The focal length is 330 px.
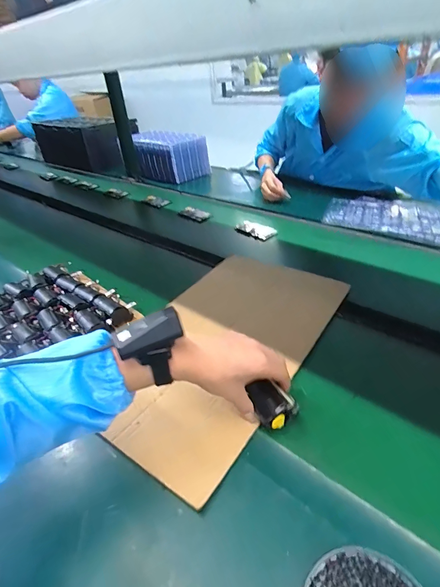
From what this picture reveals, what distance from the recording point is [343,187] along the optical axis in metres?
1.132

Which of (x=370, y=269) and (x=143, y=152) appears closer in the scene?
(x=370, y=269)

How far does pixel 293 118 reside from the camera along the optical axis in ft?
3.502

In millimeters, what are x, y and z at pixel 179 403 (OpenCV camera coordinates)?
(-60, 164, 493)

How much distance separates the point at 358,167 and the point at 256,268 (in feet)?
1.858

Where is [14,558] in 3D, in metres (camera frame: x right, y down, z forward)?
(-0.225, 0.289, 0.361)

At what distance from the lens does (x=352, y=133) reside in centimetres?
99.6

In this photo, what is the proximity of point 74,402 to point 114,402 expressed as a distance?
5.0 centimetres

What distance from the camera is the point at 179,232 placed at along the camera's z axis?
112.7cm

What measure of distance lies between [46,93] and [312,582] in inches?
106.33

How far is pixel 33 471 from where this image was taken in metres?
0.430

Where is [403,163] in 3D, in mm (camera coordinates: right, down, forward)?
(511, -361, 920)

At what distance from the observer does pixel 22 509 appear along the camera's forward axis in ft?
1.312

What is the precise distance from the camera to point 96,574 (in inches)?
13.43

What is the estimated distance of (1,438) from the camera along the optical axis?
30.9cm

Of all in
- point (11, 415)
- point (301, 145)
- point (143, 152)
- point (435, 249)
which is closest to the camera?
point (11, 415)

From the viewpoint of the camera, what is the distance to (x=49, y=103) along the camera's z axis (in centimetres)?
225.0

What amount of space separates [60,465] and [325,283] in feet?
1.838

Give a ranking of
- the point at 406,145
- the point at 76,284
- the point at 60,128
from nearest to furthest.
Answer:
the point at 76,284 → the point at 406,145 → the point at 60,128

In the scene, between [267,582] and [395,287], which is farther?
[395,287]

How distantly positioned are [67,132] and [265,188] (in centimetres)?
128.8

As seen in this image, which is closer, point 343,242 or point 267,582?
point 267,582

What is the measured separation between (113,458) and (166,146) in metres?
1.183
